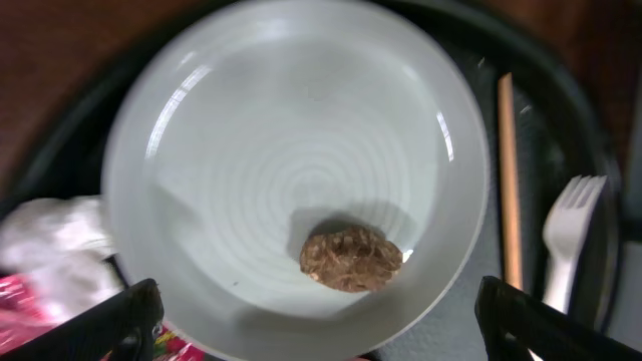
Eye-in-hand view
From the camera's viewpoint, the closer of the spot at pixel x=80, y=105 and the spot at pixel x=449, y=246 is the spot at pixel x=80, y=105.
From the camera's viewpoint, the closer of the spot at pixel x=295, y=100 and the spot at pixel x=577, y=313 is the spot at pixel x=295, y=100.
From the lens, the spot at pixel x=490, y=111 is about 18.8cm away.
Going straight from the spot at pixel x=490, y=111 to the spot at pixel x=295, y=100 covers 11.3cm.
